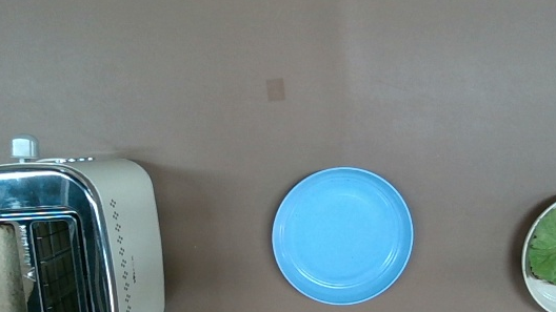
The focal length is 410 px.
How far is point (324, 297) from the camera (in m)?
0.591
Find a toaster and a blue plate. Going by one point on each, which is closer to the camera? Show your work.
Toaster: pixel (82, 216), depth ≈ 39.5 cm
Blue plate: pixel (341, 226), depth ≈ 58.7 cm
Compare the depths: 39.5 < 58.7
Closer: toaster
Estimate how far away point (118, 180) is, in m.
0.462
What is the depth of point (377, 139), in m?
0.579
